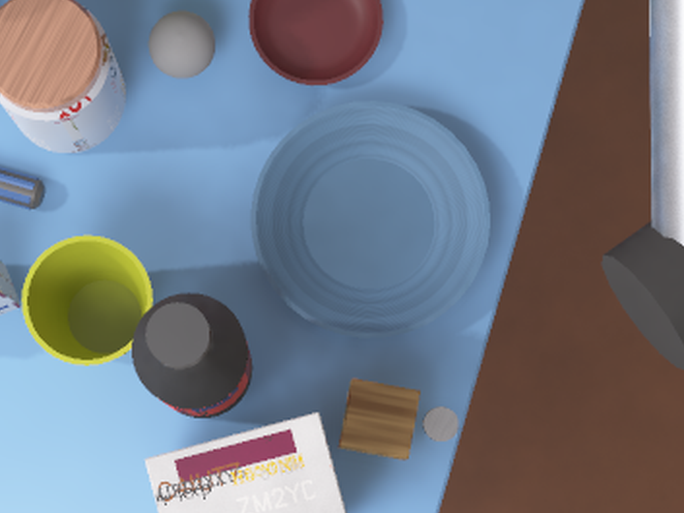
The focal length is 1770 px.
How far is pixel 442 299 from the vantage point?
3.423 feet

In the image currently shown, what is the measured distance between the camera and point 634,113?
6.165 feet

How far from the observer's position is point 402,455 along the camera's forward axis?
101.0 centimetres

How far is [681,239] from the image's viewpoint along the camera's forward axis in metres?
0.74

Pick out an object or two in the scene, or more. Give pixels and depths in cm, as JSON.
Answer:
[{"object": "bottle", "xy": [192, 355], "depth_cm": 82.3}, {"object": "plate", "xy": [371, 219], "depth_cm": 106.4}]

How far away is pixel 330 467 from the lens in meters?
0.88

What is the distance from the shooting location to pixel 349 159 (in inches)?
42.04

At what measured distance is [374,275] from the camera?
3.476 feet
